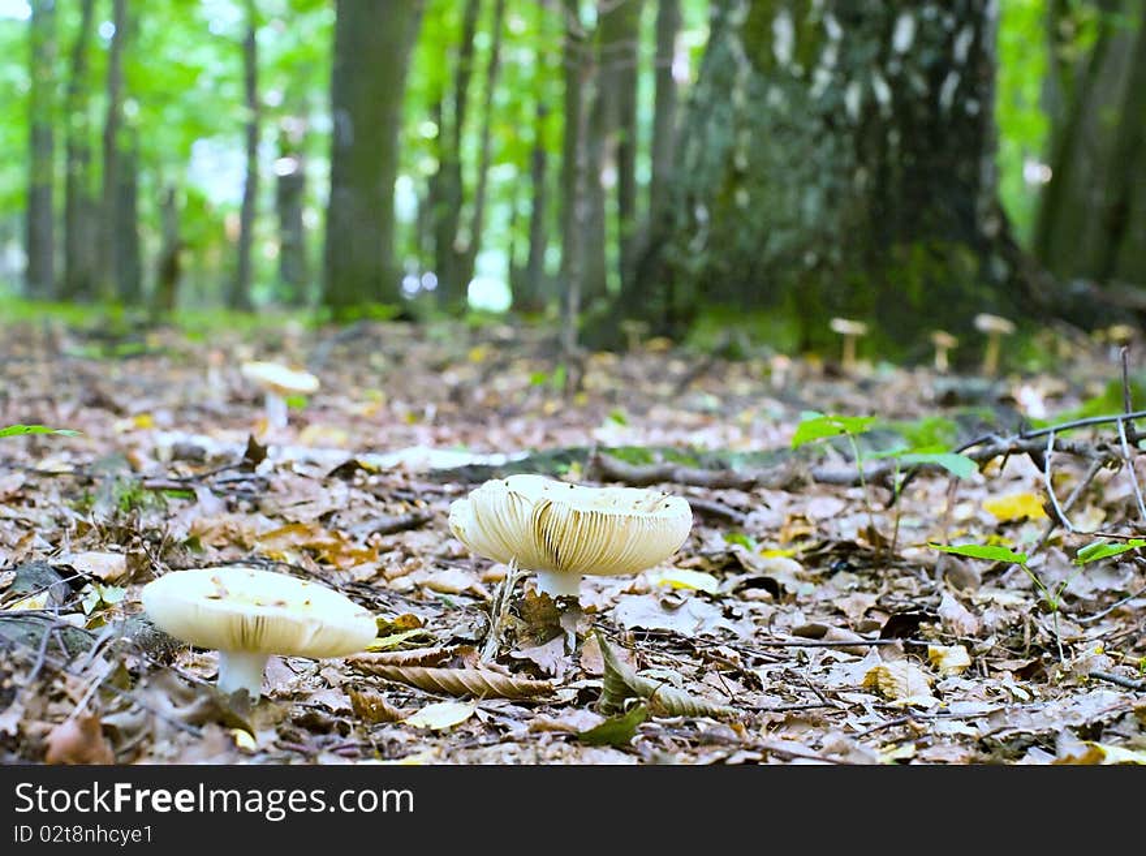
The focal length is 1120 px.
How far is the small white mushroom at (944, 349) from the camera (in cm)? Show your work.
Edges: (940, 330), (945, 373)
Real size ≈ 32.8 cm
Apparent size = √((945 − 940)² + (373 − 330)²) = 43 px
Depth = focal length × real size / apparent size = 1120 × 32.8 / 43 = 854.3 cm
